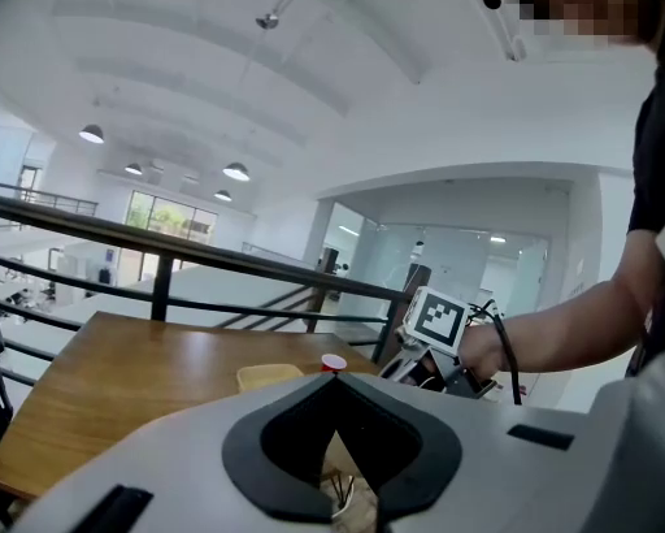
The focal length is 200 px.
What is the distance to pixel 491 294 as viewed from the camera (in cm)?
267.7

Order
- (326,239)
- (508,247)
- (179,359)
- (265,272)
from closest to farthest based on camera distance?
(179,359) → (265,272) → (508,247) → (326,239)

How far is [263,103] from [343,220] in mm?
2920

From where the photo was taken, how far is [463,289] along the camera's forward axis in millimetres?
2850

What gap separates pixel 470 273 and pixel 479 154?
215.3cm

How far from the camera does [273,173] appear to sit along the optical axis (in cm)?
534.6

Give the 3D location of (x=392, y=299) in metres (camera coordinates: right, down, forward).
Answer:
(0.444, 0.243, 1.398)

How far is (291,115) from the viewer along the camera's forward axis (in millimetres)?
3275

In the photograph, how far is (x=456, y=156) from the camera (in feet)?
4.574

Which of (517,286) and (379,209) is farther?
(379,209)

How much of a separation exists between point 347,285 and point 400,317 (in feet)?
2.514

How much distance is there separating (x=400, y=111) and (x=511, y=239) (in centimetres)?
252.9

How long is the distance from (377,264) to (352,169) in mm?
2369

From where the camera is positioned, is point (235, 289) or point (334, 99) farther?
point (334, 99)

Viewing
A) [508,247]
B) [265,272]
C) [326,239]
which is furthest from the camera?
[326,239]

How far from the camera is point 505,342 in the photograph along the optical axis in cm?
19.2

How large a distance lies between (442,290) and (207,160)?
6.775 metres

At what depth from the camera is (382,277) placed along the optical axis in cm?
418.1

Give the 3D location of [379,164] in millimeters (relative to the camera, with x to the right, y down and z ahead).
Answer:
(549, -1196, 2131)

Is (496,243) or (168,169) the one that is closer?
(496,243)

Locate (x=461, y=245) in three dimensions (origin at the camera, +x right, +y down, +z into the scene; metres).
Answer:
(2.212, -0.384, 3.018)

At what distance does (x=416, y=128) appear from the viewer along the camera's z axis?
1.798m

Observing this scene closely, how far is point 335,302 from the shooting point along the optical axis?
4703 mm
